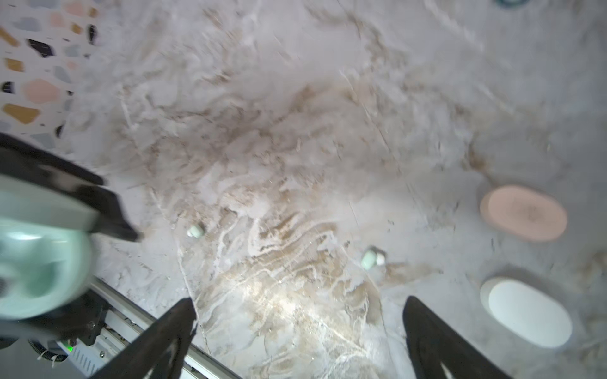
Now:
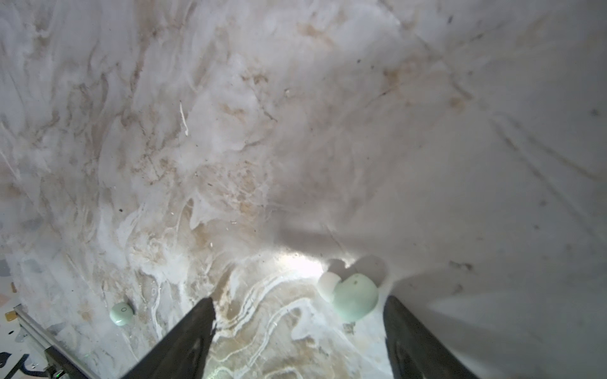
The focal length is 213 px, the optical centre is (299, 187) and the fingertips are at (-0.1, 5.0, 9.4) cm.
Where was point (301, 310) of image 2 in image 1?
[327, 236]
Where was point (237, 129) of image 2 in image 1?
[323, 157]
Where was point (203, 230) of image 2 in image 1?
[287, 193]
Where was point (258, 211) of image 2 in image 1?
[321, 190]
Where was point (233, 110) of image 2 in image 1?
[325, 150]
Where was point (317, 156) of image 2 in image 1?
[354, 177]
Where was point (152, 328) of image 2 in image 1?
[215, 245]
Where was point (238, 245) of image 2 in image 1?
[304, 203]
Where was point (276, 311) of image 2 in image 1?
[313, 236]
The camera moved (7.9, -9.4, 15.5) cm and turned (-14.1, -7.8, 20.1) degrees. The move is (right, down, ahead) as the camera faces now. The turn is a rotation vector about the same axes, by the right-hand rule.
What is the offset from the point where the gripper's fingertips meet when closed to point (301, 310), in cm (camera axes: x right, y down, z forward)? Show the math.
Match in image 1: (327, 236)
Lens distortion: small
Without the rotation = (327, 236) rotated by (14.1, 7.8, -20.1) degrees = (362, 167)
Disparity in y = 167 - 310 = -143 px
Pixels from centre = 167 - 187 = -20 px
Depth = (focal length * move down - pixels from centre * move ahead) / disparity = (213 * (-9.4) - (-20) * 15.5) / (-143) = (-2002.2 - (-310)) / (-143) = -1692.2 / (-143) = 11.8 cm
Right of the camera: about 0.1 cm
Down from the camera: about 6.4 cm
From the fingertips = (right, down, depth) - fingertips = (0.1, 6.4, 11.8) - (-0.1, 5.0, 9.4) = (0.2, 1.4, 2.4) cm
Is that point where the fingertips would close? no
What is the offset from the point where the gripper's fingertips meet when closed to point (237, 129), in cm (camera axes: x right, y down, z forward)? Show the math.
Match in image 1: (323, 157)
Lens distortion: small
Without the rotation = (323, 157) rotated by (14.1, 7.8, -20.1) degrees = (333, 87)
Disparity in x = 333 - 237 = 96 px
Pixels from centre = 333 - 299 = 34 px
Depth = (focal length * move right - pixels from centre * move ahead) / disparity = (213 * 7.9 - 34 * 15.5) / 96 = (1682.7 - 527) / 96 = 1155.7 / 96 = 12.0 cm
Right of the camera: about -3.5 cm
Down from the camera: about -3.0 cm
From the fingertips = (right, down, depth) - fingertips = (-3.5, -3.0, 12.0) - (-0.1, 5.0, 9.4) = (-3.4, -8.0, 2.6) cm
Is that point where the fingertips would close? no
